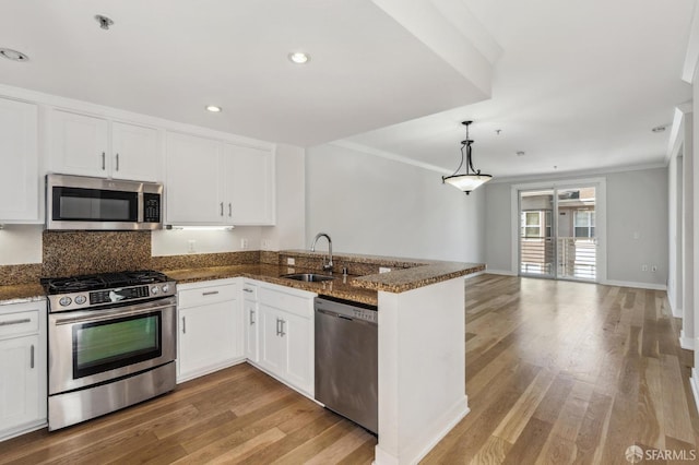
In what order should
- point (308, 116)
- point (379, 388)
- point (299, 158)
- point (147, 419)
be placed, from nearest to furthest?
1. point (379, 388)
2. point (147, 419)
3. point (308, 116)
4. point (299, 158)

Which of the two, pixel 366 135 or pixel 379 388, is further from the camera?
pixel 366 135

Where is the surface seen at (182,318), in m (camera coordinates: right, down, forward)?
(-1.40, 0.72, 2.80)

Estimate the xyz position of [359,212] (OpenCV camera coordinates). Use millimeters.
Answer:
(159, -309, 5113)

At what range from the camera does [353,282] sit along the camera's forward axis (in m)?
1.89

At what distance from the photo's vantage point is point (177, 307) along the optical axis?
2766 millimetres

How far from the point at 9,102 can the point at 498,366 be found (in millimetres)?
4432

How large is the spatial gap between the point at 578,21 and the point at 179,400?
380cm

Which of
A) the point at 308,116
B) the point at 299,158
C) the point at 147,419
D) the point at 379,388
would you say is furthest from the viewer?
the point at 299,158

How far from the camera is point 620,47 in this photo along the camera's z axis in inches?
92.6

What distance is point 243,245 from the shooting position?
3955mm

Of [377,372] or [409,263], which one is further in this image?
[409,263]

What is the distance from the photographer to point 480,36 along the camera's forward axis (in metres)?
2.20

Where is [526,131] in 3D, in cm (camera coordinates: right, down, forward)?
(233, -133, 438)

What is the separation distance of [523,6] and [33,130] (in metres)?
3.36

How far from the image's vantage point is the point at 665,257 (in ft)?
21.5

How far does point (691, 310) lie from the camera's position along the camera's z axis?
344 cm

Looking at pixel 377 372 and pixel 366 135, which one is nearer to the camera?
pixel 377 372

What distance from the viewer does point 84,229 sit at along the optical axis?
2.53 metres

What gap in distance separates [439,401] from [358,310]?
808 millimetres

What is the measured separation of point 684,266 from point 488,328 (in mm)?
2126

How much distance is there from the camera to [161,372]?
263cm

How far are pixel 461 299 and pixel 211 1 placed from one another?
2.26 metres
